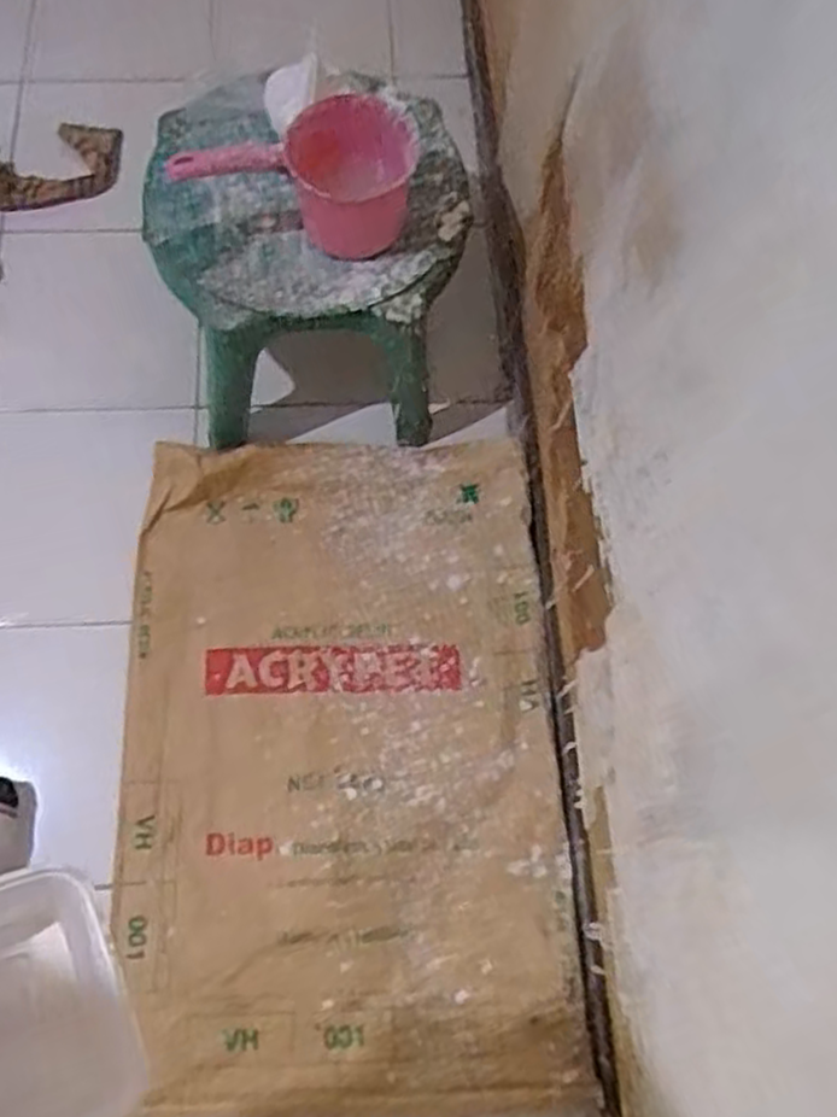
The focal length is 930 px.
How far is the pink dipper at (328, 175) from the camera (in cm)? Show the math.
Edges: (165, 169), (415, 169)
True size ≈ 26.6 cm
Apparent size = 415 - 165 = 250 px
Depth = focal length · true size / apparent size = 930 · 26.6 / 250 = 99.0 cm
